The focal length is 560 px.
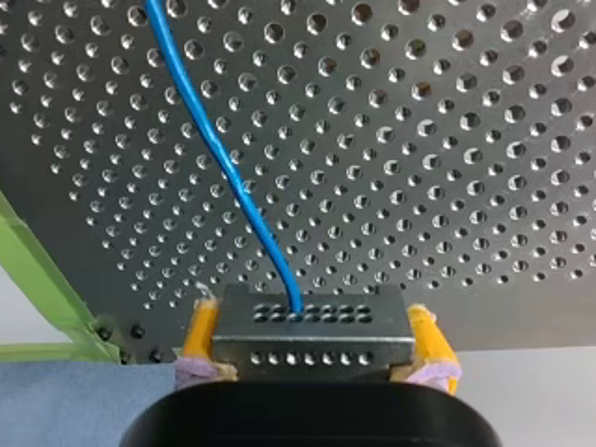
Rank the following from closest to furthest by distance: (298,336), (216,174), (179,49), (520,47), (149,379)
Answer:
(298,336)
(520,47)
(179,49)
(216,174)
(149,379)

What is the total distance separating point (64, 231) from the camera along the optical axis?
364mm

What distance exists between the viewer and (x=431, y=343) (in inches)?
4.71

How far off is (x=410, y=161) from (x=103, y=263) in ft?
0.714

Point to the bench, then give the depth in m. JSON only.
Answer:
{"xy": [485, 140], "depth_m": 0.274}

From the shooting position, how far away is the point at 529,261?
320 mm

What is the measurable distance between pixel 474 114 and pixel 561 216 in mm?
80

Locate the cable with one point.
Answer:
(216, 148)

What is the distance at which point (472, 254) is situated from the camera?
1.059ft

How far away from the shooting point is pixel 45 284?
0.403m

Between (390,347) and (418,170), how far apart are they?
19.2 centimetres

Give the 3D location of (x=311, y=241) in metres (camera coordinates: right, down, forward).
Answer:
(0.008, 0.011, 0.336)

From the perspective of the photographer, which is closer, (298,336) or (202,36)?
(298,336)

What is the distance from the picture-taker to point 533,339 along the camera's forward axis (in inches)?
14.32

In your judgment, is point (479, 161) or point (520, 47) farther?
point (479, 161)

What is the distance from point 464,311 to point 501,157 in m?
0.118

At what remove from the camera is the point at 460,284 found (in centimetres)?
34.0

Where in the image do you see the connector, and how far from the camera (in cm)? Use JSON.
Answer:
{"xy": [310, 338], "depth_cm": 11.2}

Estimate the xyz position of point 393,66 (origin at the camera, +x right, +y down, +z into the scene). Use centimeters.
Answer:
(4.4, -7.2, 25.7)

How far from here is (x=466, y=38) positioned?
24.4cm
